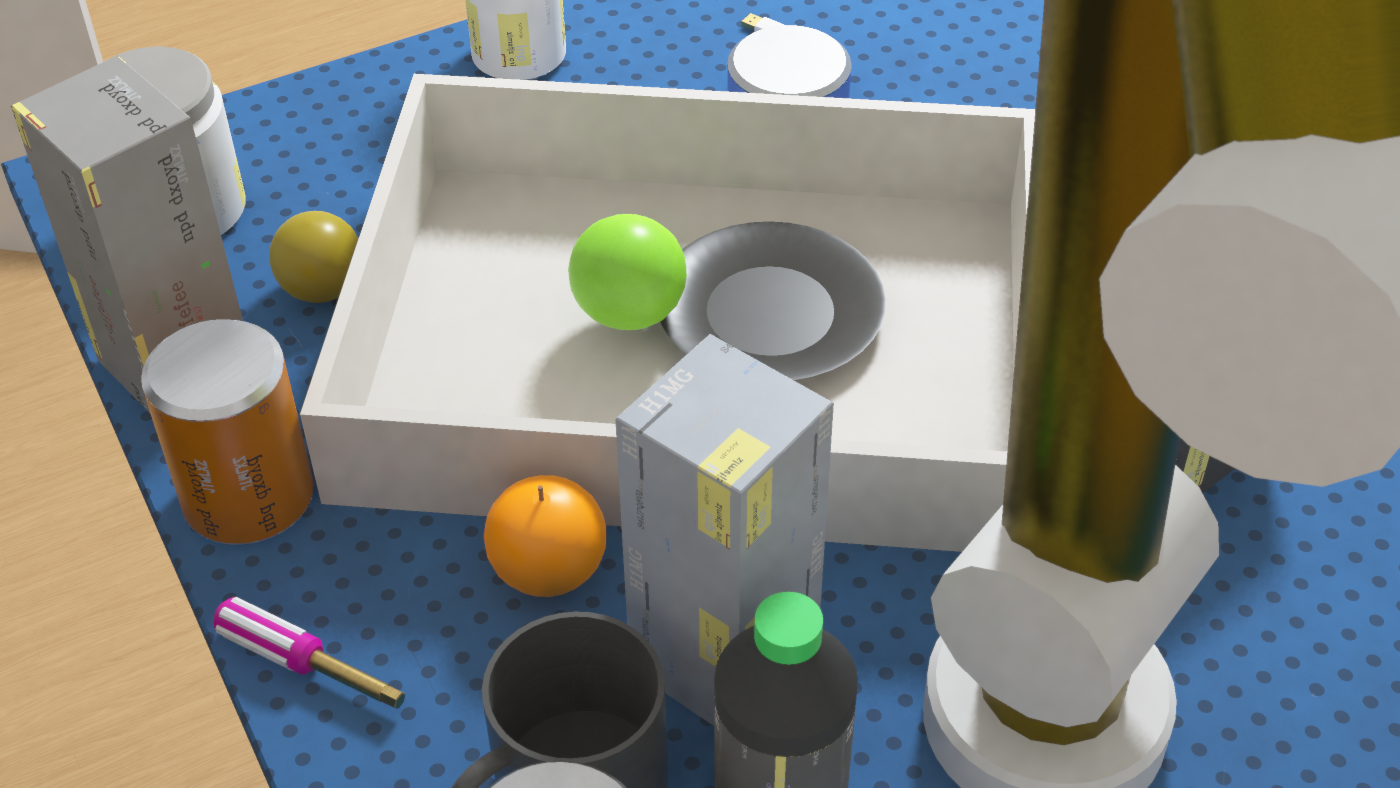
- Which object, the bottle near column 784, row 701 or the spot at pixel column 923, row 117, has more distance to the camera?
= spot at pixel column 923, row 117
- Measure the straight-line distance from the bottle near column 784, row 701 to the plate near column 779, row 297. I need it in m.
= 0.389
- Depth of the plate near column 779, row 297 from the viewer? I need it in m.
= 1.173
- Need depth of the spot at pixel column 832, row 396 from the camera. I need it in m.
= 1.121
